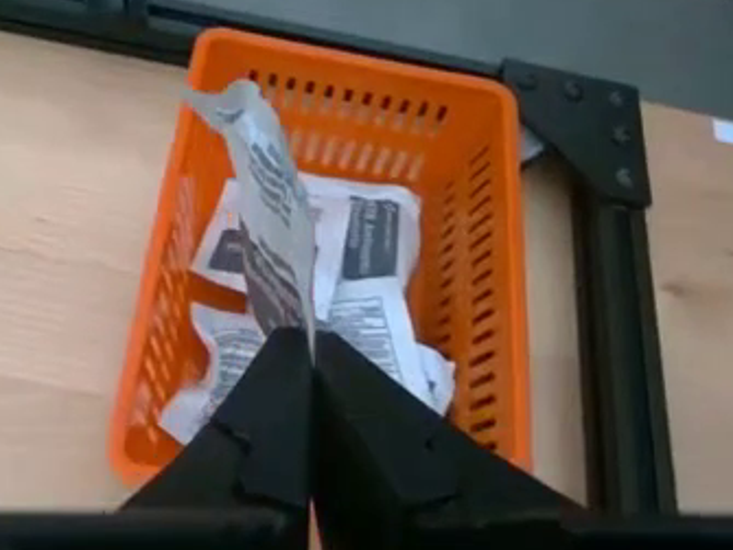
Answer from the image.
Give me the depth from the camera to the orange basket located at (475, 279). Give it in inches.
about 9.4 in
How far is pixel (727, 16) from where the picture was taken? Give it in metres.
about 1.492 m
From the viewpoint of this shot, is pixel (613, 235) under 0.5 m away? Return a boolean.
true
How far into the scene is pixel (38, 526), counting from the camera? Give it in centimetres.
about 3.4 cm
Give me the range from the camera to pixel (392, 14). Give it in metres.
about 1.286 m
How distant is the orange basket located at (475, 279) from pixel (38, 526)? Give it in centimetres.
about 21.3 cm
